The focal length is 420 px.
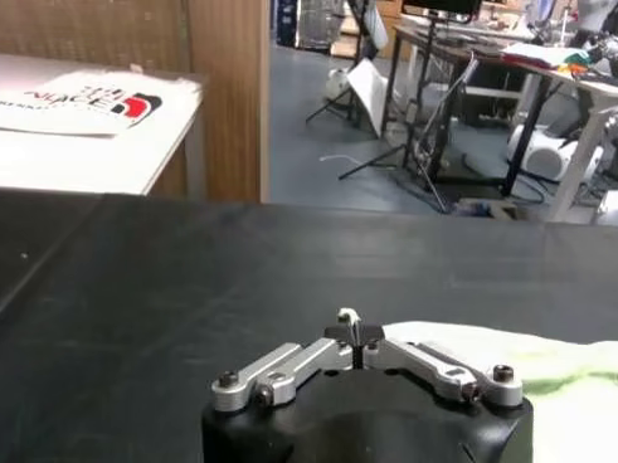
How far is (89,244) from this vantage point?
1.240 feet

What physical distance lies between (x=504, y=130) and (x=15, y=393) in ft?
12.946

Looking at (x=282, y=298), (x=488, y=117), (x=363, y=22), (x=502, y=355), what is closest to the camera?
(x=502, y=355)

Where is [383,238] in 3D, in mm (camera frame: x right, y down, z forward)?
(78, 7, 426)

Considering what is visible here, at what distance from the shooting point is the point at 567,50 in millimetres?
1584

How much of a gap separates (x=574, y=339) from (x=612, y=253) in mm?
178

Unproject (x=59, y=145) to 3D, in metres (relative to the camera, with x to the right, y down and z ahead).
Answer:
(-0.323, -0.112, 0.559)

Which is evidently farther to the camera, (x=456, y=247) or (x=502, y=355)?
(x=456, y=247)

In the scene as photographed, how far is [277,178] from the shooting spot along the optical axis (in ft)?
7.725

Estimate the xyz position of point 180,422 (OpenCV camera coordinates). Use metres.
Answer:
(-0.074, 0.111, 0.244)

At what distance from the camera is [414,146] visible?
7.551 ft

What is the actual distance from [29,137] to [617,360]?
2.272ft

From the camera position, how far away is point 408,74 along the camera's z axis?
11.359 feet

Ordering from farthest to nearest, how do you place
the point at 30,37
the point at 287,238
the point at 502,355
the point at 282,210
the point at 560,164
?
the point at 560,164, the point at 30,37, the point at 282,210, the point at 287,238, the point at 502,355

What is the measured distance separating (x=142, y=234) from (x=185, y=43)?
93.1 cm

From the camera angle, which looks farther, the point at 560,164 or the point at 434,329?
the point at 560,164

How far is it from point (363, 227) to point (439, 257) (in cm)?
8.6

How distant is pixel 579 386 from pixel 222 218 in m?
0.341

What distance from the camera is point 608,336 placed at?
0.330 meters

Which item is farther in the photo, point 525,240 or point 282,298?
point 525,240

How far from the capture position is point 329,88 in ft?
12.570

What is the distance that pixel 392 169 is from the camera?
8.474 ft

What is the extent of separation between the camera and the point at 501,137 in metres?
3.380
